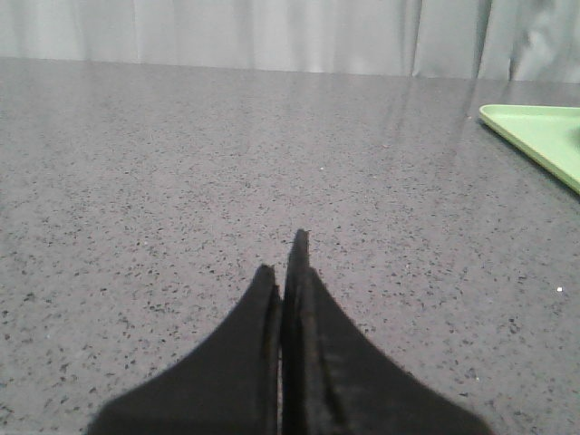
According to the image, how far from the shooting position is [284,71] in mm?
730

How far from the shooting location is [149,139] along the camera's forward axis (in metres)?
0.418

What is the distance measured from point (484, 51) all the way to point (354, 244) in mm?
585

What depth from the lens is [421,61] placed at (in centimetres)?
72.5

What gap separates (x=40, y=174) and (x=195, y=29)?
436 mm

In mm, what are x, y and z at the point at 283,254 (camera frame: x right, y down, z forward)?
(-4, 33, 260)

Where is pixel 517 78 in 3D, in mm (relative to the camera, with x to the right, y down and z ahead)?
(379, -199, 750)

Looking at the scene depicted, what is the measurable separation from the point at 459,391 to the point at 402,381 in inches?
5.19

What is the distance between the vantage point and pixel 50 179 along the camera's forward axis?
33.0 centimetres

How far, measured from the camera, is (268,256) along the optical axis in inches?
10.13

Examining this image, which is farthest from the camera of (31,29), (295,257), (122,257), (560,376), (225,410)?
(31,29)

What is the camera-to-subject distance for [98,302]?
0.216m

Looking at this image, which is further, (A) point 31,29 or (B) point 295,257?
(A) point 31,29

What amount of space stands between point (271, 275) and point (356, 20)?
2.171 feet

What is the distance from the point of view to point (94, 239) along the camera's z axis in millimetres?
264

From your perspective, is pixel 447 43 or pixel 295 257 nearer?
pixel 295 257

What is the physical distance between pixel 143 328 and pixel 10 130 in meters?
0.317

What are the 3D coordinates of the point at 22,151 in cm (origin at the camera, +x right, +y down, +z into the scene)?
(-22.6, -3.8, 37.7)

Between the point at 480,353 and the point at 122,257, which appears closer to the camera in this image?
the point at 480,353

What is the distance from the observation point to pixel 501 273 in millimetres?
254

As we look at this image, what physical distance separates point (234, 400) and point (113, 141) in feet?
1.269

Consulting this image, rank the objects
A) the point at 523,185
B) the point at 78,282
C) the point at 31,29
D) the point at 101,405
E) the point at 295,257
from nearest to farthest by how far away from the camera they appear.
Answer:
the point at 295,257 → the point at 101,405 → the point at 78,282 → the point at 523,185 → the point at 31,29

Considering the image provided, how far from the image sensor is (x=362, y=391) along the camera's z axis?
65 millimetres
